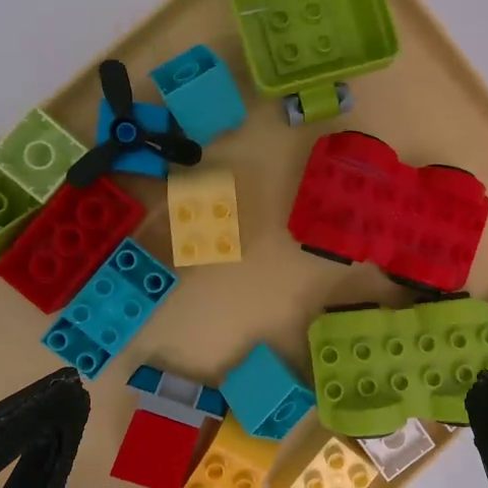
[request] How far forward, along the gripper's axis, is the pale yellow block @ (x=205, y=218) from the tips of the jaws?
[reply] Approx. 10.4 centimeters
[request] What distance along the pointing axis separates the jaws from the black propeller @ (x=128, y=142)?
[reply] Approx. 11.1 centimeters
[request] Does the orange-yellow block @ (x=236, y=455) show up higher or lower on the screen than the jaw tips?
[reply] Lower
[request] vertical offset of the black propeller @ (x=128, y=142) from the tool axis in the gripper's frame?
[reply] Up 3.7 centimeters
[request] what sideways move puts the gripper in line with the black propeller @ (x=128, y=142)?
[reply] Left 6.6 centimeters
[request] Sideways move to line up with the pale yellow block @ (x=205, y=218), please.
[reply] Left 3.3 centimeters
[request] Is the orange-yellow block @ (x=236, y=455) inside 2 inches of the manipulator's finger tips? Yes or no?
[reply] No
